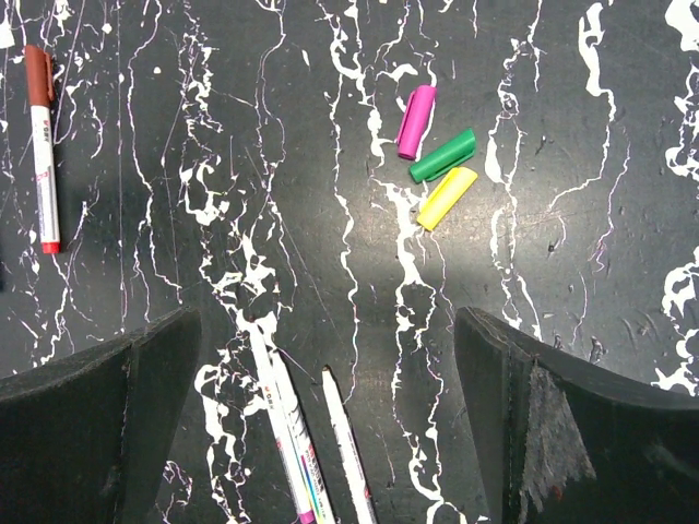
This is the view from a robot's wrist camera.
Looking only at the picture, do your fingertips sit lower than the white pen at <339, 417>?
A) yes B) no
B
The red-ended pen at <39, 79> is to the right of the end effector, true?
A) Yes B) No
B
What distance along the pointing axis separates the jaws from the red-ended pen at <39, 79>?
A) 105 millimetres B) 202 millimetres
B
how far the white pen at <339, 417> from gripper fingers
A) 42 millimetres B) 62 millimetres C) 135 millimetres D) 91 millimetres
C
